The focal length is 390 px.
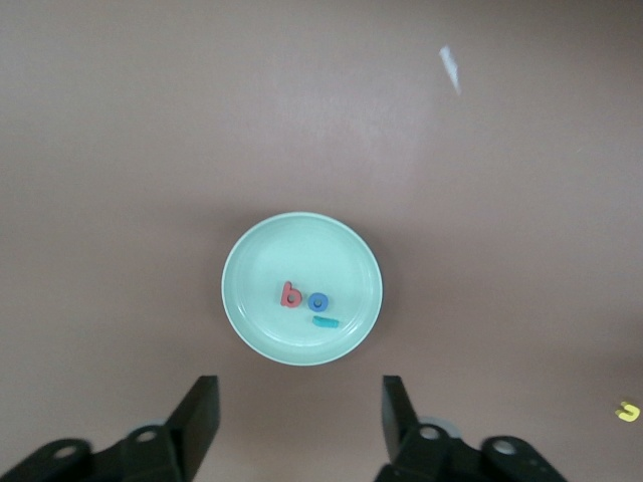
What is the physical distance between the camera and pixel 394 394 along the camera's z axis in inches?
5.47

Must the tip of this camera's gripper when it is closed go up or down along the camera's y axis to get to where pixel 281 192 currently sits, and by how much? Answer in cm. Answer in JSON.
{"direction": "up", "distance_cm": 12.8}

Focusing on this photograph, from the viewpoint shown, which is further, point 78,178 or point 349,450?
point 349,450

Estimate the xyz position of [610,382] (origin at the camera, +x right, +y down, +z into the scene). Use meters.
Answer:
(0.392, 0.187, 0.529)

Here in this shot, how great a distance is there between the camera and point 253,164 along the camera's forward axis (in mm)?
474

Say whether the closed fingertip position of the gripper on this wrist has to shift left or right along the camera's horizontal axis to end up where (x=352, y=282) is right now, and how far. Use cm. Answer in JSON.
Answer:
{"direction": "right", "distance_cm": 4.5}

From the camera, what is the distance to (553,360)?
523 millimetres

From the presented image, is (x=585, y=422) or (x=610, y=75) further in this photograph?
(x=585, y=422)

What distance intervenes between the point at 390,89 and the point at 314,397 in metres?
0.41

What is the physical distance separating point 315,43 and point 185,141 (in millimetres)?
192

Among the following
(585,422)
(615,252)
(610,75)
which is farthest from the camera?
(585,422)

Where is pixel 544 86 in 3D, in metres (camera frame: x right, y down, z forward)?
(0.256, -0.185, 0.450)

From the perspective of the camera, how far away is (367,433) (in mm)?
550

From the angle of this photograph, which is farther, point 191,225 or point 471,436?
point 471,436

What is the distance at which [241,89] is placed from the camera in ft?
1.50

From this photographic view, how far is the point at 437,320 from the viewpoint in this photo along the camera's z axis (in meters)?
0.51

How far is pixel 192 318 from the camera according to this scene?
518mm

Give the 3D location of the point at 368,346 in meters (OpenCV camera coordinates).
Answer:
(0.059, 0.136, 0.523)

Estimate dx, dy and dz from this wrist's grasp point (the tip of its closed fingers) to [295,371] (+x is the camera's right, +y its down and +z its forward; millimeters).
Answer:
(-29, 109, 367)

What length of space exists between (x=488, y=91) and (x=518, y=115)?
47mm

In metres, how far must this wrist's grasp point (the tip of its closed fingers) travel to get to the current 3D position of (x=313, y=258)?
0.33

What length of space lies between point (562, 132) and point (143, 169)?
0.51 meters

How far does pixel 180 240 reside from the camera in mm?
495

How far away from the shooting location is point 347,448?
1.823 feet

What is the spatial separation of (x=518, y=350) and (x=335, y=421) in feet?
0.89

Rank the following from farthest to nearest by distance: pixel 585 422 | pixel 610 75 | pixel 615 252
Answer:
pixel 585 422 → pixel 615 252 → pixel 610 75

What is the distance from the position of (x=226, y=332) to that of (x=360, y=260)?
8.05 inches
